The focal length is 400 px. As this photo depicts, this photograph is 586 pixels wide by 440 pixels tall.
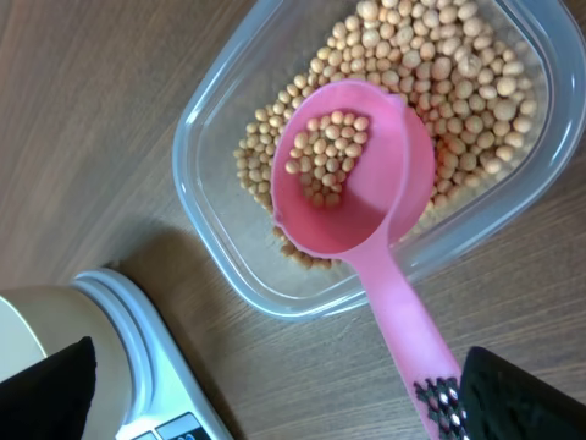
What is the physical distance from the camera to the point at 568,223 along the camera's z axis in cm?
17.6

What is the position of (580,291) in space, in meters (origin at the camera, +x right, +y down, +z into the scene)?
(0.128, 0.032, 0.179)

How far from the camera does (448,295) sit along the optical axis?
21.0 centimetres

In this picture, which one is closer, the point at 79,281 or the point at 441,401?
the point at 441,401

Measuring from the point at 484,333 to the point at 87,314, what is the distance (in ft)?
0.91

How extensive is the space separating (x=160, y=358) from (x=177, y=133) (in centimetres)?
21.6

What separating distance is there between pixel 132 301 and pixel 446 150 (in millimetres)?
278

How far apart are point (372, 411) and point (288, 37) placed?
0.22 metres

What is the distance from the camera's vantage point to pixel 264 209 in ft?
0.72

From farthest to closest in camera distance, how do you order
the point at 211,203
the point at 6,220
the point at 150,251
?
the point at 6,220
the point at 150,251
the point at 211,203

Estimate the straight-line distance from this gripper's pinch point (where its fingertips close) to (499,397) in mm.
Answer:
47

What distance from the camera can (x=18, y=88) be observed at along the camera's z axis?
405mm

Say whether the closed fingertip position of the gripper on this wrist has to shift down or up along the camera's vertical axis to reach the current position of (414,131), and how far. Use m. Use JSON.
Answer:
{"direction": "up", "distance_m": 0.067}

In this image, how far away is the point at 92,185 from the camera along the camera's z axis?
1.205 feet

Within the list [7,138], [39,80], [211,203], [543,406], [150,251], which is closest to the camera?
[543,406]

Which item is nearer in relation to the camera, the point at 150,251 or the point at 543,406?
the point at 543,406

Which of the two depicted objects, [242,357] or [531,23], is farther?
[242,357]

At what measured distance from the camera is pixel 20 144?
16.86 inches

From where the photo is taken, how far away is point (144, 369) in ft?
1.05

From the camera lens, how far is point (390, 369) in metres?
0.24

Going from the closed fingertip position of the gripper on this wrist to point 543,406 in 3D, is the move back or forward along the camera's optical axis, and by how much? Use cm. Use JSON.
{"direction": "back", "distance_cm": 2.7}

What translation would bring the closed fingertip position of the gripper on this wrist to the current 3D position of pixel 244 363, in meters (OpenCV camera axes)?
(-0.034, 0.076, 0.209)

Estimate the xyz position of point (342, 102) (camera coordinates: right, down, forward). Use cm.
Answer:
(2.2, -5.2, 17.7)

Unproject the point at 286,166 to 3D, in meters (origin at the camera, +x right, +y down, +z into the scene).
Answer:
(-0.003, -0.026, 0.194)

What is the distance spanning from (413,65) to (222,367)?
0.858 feet

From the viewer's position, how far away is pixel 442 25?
15.5 centimetres

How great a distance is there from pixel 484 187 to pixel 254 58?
0.11 metres
